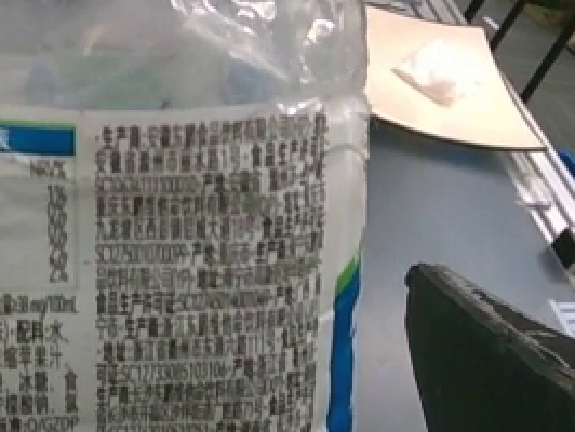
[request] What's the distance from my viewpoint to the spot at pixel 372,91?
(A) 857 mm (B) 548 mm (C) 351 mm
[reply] A
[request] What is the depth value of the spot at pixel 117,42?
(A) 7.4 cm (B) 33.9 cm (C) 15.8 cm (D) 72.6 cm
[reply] A
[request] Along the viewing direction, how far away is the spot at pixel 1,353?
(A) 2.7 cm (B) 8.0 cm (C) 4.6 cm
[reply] B
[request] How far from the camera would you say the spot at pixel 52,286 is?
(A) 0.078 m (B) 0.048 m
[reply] A
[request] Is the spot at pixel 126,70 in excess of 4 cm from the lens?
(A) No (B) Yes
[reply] B
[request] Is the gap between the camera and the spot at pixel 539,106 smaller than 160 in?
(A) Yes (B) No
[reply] A
